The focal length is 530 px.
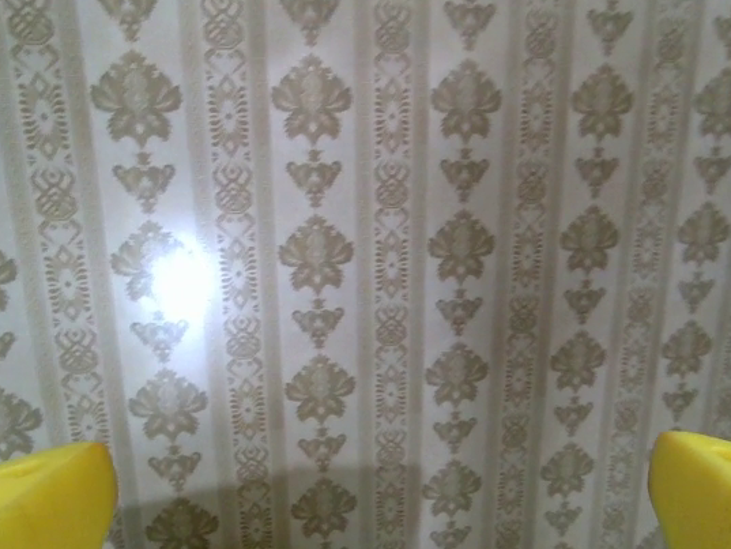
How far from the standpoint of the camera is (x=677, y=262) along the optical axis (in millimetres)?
573

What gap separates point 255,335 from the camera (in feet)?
1.614

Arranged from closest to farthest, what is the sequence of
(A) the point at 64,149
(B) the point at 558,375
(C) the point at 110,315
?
1. (A) the point at 64,149
2. (C) the point at 110,315
3. (B) the point at 558,375

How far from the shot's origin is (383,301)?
511 millimetres

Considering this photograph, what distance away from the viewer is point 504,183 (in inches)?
19.97

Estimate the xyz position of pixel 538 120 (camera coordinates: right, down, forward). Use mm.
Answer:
(164, -146, 499)

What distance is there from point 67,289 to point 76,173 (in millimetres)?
98

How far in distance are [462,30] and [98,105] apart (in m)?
0.312

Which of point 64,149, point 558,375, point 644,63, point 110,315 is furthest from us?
point 558,375

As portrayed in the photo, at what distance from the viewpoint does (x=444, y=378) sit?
546 millimetres

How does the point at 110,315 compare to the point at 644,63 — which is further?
the point at 644,63

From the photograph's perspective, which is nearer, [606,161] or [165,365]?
[165,365]

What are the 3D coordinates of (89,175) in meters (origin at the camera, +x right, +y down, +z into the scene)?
(-0.225, -0.081, 0.429)

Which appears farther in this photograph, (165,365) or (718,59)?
(718,59)

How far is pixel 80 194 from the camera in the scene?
43.1 cm

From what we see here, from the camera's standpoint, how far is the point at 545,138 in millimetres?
505

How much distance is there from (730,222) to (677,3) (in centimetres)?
23.9

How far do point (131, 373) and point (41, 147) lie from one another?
0.204 m

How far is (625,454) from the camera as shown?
2.043 ft

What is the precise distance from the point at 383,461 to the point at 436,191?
0.926ft

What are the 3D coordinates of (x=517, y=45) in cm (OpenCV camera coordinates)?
(13.9, -20.8, 47.7)

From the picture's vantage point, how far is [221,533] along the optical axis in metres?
0.534

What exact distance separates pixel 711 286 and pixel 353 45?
473 millimetres
